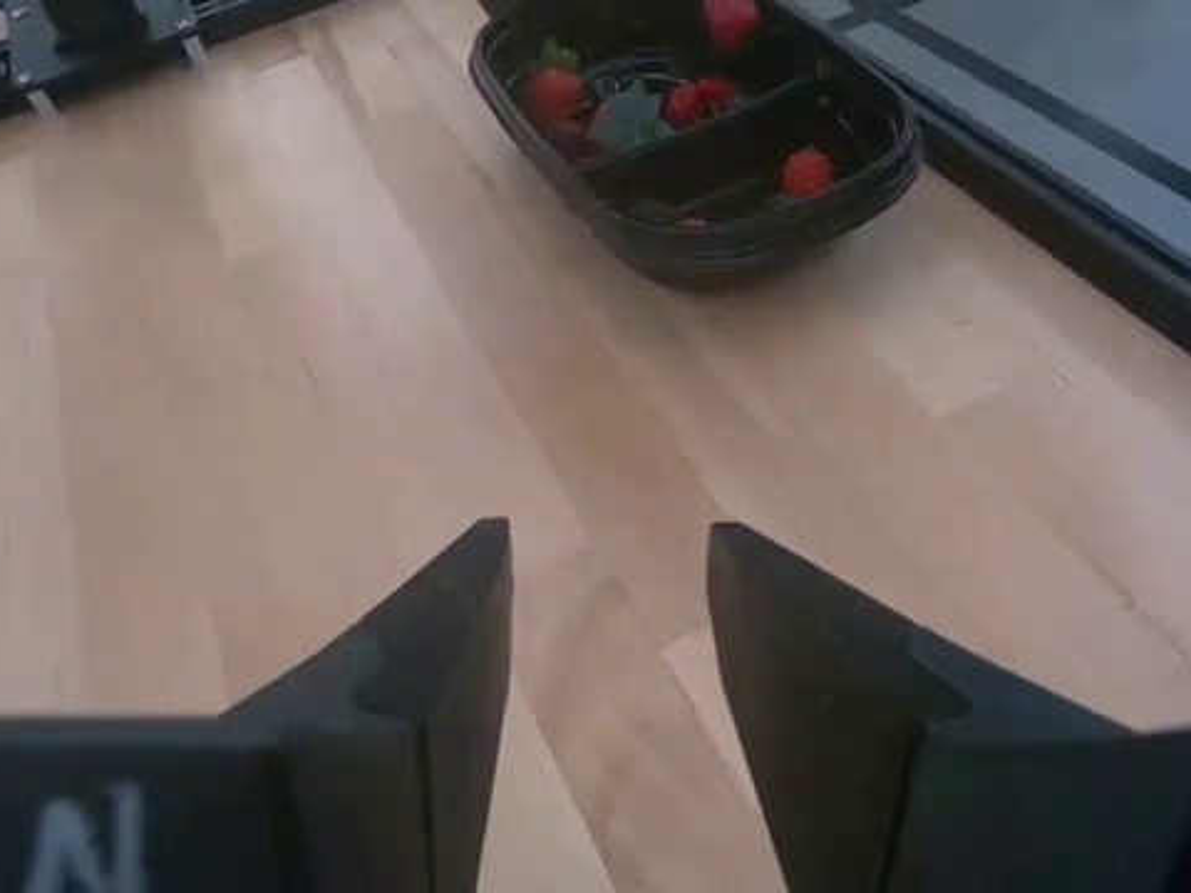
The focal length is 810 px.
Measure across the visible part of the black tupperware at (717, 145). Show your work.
Actual size ≈ 17.1 cm
Endpoints: (519, 145), (919, 145)
Size in the image = 919 - 519 = 400 px
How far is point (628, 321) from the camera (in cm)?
36.0
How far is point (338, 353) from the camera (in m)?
0.372
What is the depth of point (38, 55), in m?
0.545
